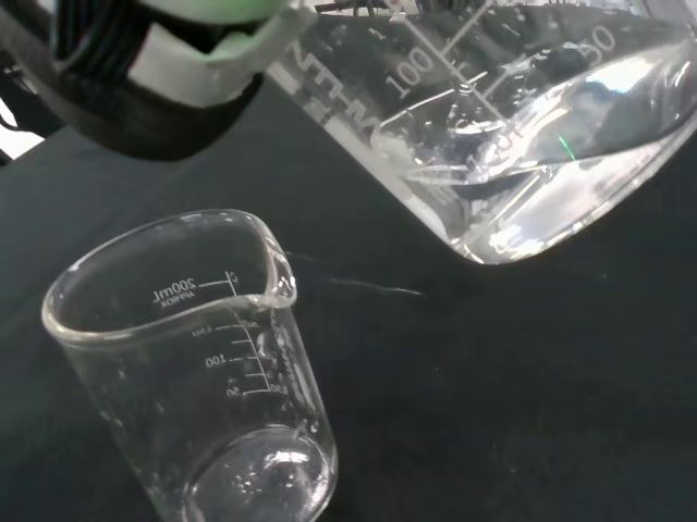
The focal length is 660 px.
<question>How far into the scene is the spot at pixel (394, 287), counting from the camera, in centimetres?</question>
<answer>33.9 cm</answer>
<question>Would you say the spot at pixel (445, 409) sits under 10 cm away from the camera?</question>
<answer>nope</answer>
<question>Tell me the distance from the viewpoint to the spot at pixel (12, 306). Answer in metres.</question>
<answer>0.422 m</answer>
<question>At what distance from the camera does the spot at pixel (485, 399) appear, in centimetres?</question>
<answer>25.8 cm</answer>
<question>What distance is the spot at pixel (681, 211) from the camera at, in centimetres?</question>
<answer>33.6 cm</answer>
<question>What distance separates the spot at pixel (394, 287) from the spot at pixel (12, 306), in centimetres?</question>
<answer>25.0 cm</answer>
